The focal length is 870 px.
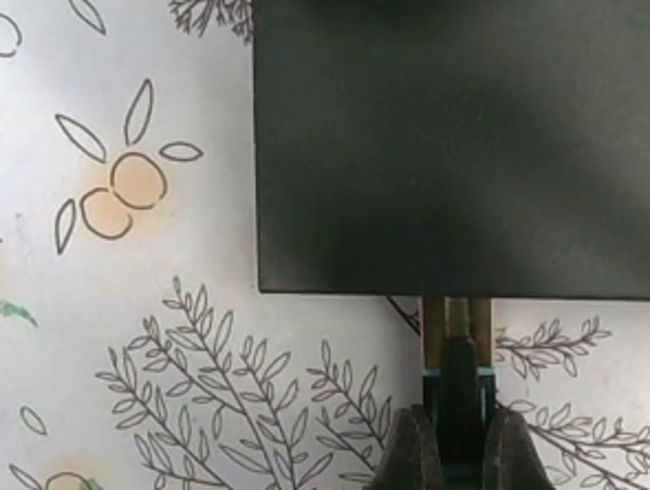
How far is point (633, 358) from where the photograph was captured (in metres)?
0.145

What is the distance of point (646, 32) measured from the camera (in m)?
0.110

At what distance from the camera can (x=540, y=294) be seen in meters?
0.117

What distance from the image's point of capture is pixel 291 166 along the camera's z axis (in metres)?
0.121

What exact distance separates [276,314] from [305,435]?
23 millimetres

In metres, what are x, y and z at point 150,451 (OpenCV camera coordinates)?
(-0.031, 0.037, 0.161)

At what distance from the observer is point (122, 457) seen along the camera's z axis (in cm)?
16.2

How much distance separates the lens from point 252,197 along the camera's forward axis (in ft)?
0.499

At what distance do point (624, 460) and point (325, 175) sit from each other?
76 mm

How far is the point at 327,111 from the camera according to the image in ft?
0.389

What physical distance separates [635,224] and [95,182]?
0.298 feet

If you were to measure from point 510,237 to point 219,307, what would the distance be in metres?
0.059

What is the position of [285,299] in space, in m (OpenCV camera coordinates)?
(-0.006, 0.010, 0.153)

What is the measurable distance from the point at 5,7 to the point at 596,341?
0.369 ft

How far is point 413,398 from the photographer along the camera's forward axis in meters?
0.152

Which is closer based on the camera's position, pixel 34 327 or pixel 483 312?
pixel 483 312

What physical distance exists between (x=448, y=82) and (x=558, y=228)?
0.96 inches

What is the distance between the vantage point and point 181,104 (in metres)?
0.152

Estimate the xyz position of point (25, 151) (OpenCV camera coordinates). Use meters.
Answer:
(-0.049, -0.015, 0.157)

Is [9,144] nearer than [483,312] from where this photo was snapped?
No
